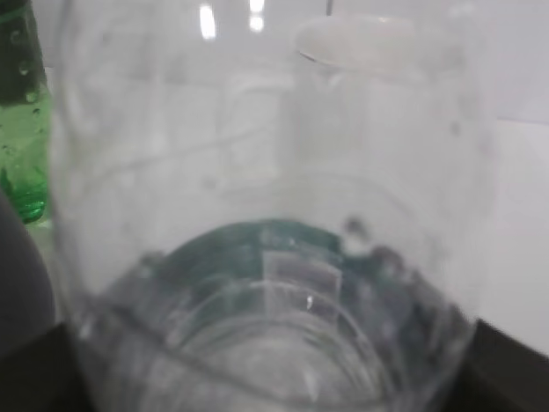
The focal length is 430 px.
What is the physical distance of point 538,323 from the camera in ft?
0.523

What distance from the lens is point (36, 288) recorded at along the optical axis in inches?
5.42

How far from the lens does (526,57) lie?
28.5 centimetres

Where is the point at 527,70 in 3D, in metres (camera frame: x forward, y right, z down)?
(0.289, 0.169, -0.091)

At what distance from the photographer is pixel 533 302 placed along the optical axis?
166 mm

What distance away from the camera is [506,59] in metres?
0.290

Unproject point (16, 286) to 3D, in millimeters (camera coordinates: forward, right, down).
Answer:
(125, -74, 23)

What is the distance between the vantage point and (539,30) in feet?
0.899

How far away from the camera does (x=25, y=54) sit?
181 mm

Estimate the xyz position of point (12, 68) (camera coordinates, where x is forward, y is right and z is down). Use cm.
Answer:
(17.7, -10.7, -5.7)

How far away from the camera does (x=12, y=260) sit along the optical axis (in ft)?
0.406

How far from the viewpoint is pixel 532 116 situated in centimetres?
30.1
